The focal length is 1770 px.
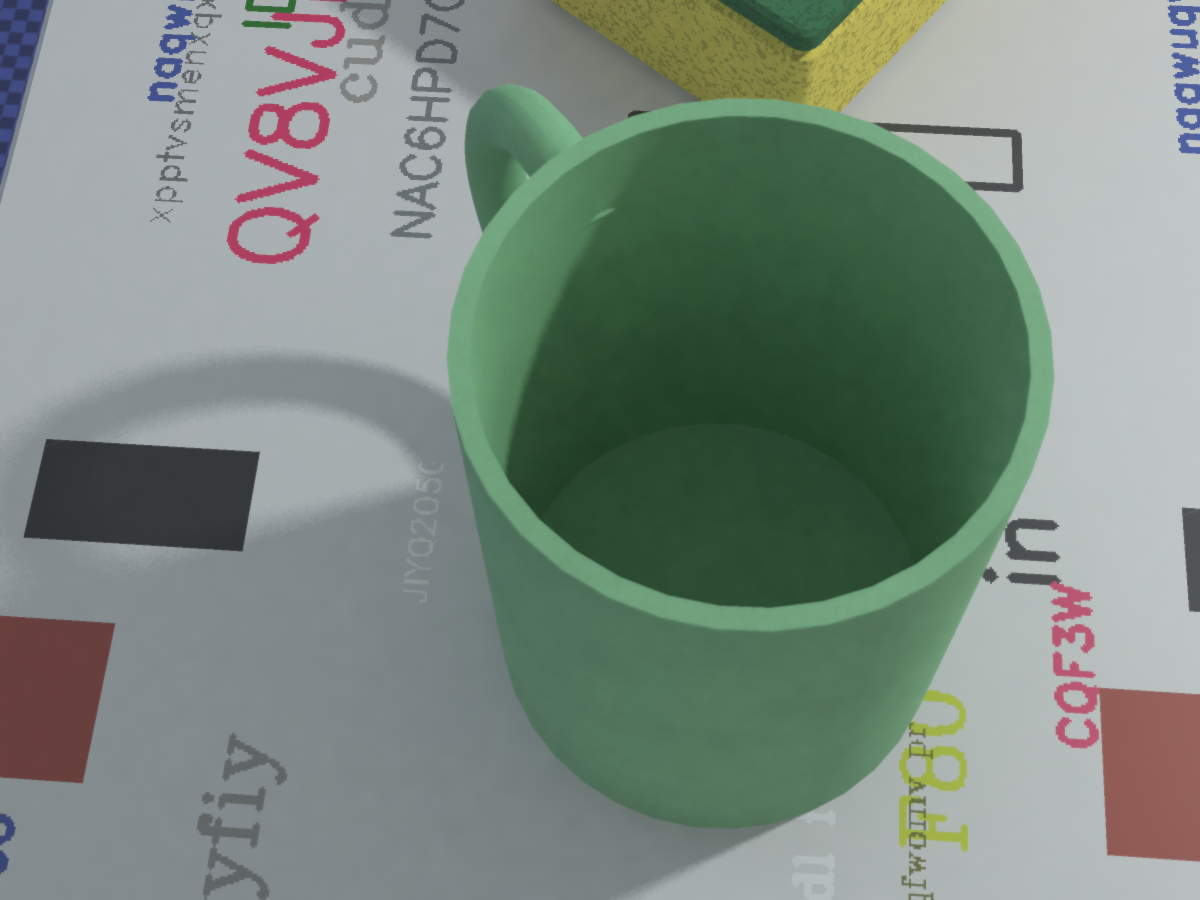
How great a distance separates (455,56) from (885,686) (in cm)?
18.6

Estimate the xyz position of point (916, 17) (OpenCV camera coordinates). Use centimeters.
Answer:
(6.6, -9.0, 36.9)

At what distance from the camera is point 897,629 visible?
0.748 ft

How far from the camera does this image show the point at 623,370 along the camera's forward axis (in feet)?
1.005

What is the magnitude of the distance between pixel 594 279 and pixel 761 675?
0.074 m

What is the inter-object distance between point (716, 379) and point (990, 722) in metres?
0.078

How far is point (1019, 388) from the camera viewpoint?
0.774 feet

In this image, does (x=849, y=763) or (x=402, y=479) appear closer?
(x=849, y=763)

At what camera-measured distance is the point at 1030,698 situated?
1.031 feet

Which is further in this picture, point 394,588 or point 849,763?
point 394,588

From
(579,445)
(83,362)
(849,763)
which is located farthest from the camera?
(83,362)

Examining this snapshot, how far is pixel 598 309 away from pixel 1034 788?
0.114 m

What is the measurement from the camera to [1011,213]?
358 millimetres

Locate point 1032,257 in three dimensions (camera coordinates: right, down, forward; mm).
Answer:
(86, -38, 353)

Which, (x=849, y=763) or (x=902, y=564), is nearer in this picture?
(x=849, y=763)

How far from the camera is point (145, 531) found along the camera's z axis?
1.087ft

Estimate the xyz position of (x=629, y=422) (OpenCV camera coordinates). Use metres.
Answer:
(0.005, -0.005, 0.326)

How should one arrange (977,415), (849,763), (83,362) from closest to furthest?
(977,415) → (849,763) → (83,362)

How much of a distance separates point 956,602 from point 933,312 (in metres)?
0.048

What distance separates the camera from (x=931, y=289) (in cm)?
26.1

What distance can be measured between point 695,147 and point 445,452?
4.10 inches

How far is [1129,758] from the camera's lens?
0.309 meters

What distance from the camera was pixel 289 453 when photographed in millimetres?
338
